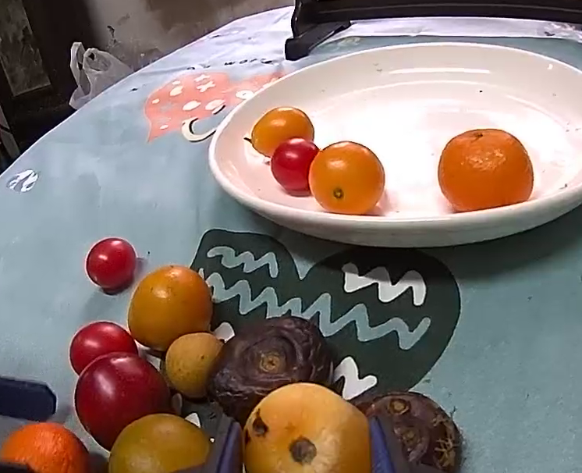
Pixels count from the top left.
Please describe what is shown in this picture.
The picture shows assorted round fruits and vegetables on a table with a patterned blue-green covering, some of them resting on a white plate and others gathered near a gripper.
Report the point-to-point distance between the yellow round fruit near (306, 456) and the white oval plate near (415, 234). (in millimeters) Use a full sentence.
As the crow flies, the yellow round fruit near (306, 456) to the white oval plate near (415, 234) is 110 millimeters.
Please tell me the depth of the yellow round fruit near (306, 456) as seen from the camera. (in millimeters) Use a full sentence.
The distance from the camera to the yellow round fruit near (306, 456) is 106 millimeters.
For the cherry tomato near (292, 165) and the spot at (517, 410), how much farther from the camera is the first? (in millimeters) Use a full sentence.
Seen from the camera, the cherry tomato near (292, 165) lies further off than the spot at (517, 410) by about 118 millimeters.
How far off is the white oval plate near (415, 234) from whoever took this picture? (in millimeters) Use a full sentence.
The scene depth at the white oval plate near (415, 234) is 189 millimeters.
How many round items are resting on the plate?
There are four round items on the plate.
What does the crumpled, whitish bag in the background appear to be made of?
It appears to be made of thin plastic.
